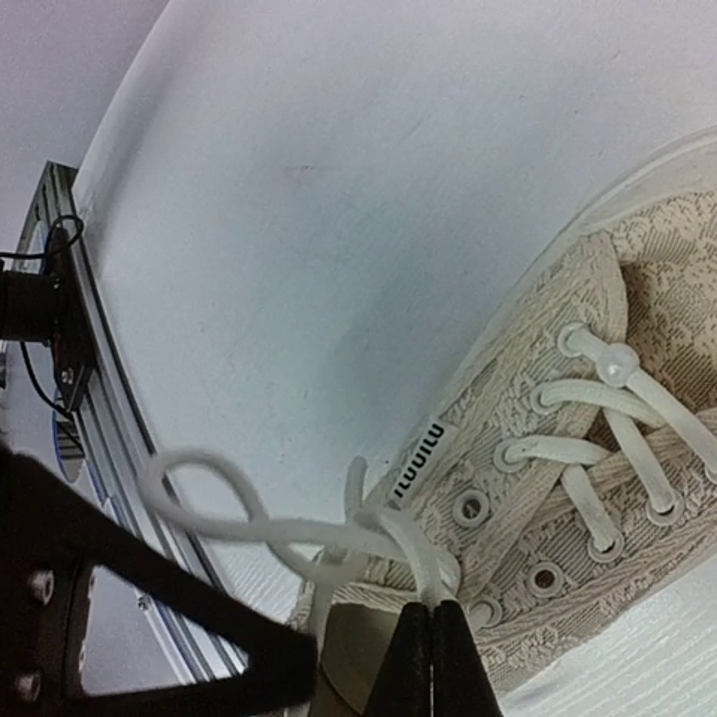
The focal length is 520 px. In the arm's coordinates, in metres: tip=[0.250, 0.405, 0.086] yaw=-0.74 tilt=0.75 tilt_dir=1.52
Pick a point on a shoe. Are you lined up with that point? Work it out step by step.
Shoe: at (659, 404)
Where the gripper would land, going straight down: (490, 586)
Gap right in the image ≈ 0.037 m
Gap up in the image ≈ 0.042 m
Image right, in the arm's axes = (cos(yaw), sin(yaw)) = (cos(-0.74), sin(-0.74)) = (0.738, -0.674)
Image up, in the arm's axes = (-sin(yaw), cos(yaw)) = (0.674, 0.738)
Move = gap right · image right + gap up · image up = 0.037 · (0.738, -0.674) + 0.042 · (0.674, 0.738) = (0.056, 0.006) m
Goal = tip + move = (0.250, 0.405) + (0.056, 0.006) = (0.306, 0.411) m
Distance to move = √(0.056² + 0.006²) = 0.056 m
Lined up (within 0.02 m)? 0.056 ≥ 0.02, so no
